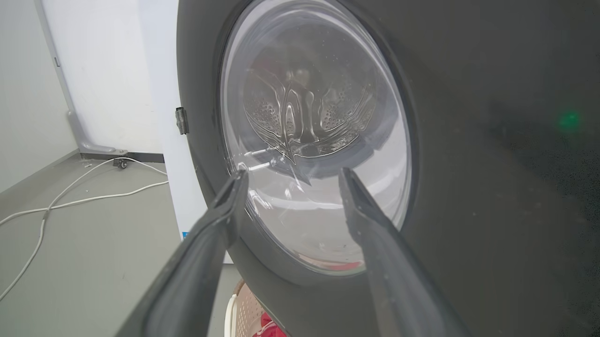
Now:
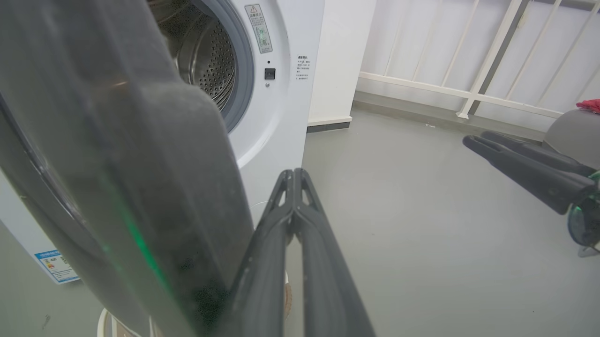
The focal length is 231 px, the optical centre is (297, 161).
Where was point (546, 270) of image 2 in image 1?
out of view
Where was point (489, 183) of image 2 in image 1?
out of view
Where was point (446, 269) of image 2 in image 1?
out of view
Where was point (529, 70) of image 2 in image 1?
out of view
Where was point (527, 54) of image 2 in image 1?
out of view
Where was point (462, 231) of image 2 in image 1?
out of view
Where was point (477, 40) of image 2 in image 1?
out of view
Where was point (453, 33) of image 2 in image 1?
out of view
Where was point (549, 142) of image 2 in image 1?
out of view
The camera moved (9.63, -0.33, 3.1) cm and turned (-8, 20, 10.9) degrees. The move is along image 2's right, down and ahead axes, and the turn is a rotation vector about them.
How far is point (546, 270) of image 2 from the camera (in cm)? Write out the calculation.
Same point in image 1: out of view, so can't triangulate
Estimated depth ~ 68.1 cm
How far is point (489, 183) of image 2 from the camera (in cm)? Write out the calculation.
Same point in image 1: out of view, so can't triangulate
Estimated depth ~ 105.1 cm
